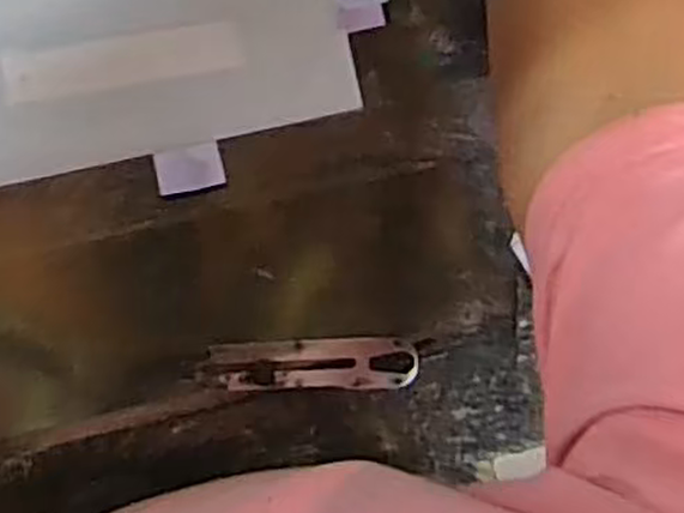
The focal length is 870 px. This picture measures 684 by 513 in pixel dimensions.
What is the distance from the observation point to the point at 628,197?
316 mm

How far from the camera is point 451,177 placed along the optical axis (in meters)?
0.552

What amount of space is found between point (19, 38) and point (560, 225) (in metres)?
0.335

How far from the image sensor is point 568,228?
334 millimetres

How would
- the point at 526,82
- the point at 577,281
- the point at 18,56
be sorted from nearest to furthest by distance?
the point at 577,281, the point at 526,82, the point at 18,56

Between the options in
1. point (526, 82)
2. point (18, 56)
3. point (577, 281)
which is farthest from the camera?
point (18, 56)

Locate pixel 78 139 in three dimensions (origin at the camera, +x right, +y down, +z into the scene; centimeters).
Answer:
(-15.9, -7.0, 51.3)

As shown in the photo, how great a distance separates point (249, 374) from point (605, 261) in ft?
0.877

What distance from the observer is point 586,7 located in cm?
34.7

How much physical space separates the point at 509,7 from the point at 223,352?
0.265 metres

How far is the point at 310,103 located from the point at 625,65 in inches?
9.12

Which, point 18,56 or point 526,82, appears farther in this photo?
point 18,56

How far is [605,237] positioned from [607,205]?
0.012 meters

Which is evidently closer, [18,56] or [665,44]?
[665,44]

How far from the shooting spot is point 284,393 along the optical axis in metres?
0.534

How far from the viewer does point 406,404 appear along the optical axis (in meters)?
0.549

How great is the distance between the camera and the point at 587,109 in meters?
0.350

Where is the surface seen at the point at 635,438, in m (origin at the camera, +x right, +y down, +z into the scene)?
(0.090, 0.055, 0.283)

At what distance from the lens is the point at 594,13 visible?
345 millimetres

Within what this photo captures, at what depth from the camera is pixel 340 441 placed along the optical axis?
0.538m

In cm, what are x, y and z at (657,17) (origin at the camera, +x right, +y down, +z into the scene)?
(12.3, -9.4, 34.7)

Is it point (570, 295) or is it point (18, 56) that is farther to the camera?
point (18, 56)

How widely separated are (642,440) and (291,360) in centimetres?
28.2
